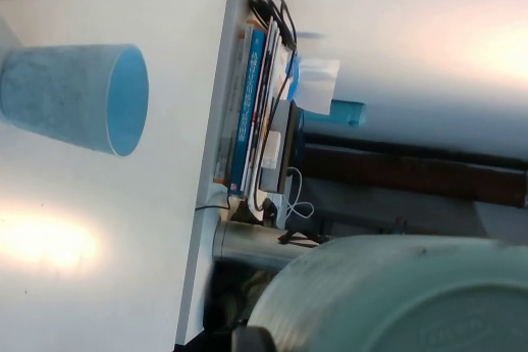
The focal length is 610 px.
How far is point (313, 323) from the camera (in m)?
0.101
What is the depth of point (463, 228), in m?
2.651
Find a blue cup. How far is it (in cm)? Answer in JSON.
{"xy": [76, 97], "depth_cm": 40.7}
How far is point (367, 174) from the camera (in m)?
2.659
